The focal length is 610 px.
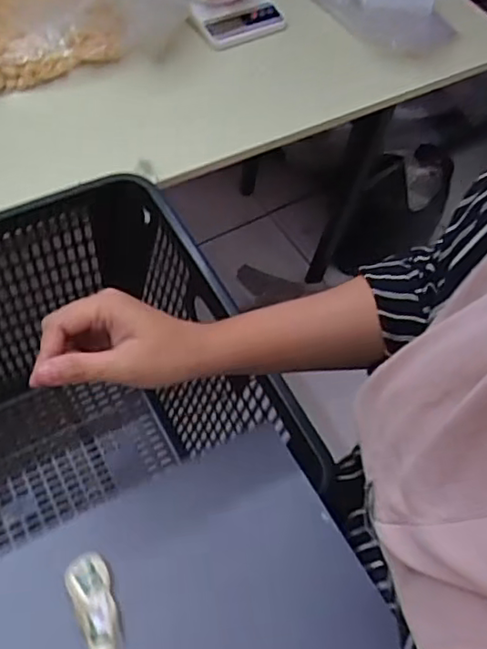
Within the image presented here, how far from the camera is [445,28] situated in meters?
0.933

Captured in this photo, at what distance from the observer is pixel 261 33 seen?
901mm

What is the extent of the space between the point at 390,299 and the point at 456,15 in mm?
737

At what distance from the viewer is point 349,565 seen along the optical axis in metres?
0.412

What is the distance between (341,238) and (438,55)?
605 mm

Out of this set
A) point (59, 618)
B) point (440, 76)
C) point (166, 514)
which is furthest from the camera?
point (440, 76)

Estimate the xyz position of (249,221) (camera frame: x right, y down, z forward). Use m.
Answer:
(0.018, -0.305, 1.797)

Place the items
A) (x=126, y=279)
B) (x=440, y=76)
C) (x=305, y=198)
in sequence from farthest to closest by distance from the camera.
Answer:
(x=305, y=198) → (x=440, y=76) → (x=126, y=279)

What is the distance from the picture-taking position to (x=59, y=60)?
0.809 meters

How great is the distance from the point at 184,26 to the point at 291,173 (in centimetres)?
89.1

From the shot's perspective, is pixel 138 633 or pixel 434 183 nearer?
pixel 138 633

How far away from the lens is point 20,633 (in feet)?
1.216

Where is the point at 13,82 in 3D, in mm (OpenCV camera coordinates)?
(-309, -325, 791)

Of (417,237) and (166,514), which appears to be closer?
(166,514)

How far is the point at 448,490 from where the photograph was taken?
0.889ft

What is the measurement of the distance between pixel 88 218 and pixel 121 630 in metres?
0.465

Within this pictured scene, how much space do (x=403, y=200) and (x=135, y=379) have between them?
3.962 feet

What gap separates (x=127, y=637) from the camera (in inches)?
14.84

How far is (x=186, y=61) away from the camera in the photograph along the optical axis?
869 millimetres

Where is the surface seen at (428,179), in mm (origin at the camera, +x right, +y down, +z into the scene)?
(459, -362, 1535)

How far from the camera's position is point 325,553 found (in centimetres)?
41.6

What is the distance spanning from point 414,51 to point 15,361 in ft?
2.395

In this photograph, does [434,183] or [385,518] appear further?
[434,183]
